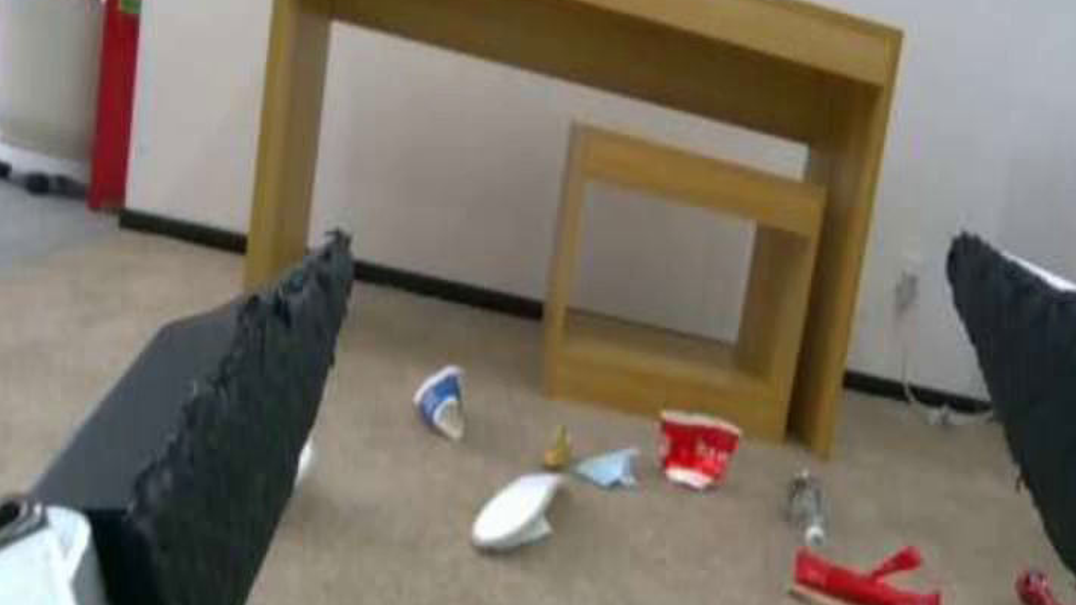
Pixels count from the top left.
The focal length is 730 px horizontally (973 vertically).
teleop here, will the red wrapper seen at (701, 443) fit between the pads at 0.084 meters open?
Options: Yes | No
No

